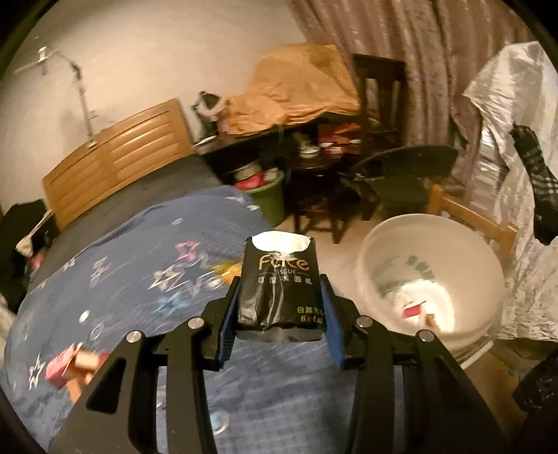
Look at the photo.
1. the green basket @ (272,195) vs the black tissue pack @ (279,286), which is further away
The green basket.
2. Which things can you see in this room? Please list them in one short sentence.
I can see a bed with a patterned cover, a dark shiny packet, a white tub, a green bucket, chairs, a curtain and an orange cloth.
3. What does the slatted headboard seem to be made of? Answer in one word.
Wood
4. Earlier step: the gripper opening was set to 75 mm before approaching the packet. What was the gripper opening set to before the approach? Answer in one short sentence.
The gripper opening was set to 75 mm.
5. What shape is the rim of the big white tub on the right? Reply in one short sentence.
The rim of the tub is round.
